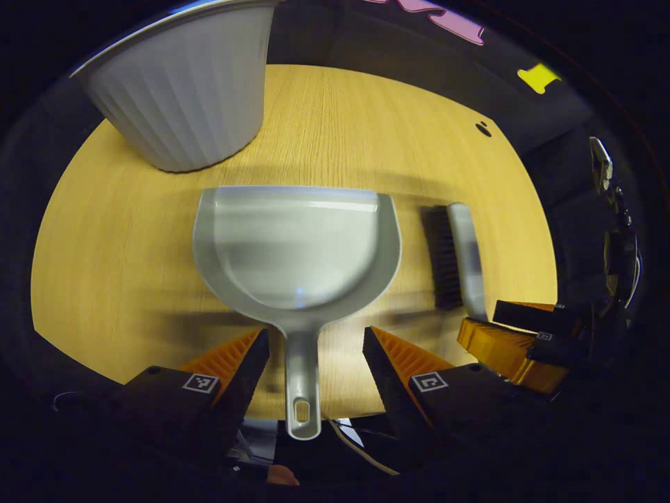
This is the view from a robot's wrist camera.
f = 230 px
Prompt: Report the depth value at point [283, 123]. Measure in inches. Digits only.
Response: 8.2

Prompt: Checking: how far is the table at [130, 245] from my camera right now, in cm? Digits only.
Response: 15.2

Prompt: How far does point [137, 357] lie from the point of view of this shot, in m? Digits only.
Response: 0.131

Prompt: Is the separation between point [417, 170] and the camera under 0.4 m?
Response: yep

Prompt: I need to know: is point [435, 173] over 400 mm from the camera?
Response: nope

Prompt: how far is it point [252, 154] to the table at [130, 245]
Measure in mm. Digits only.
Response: 165

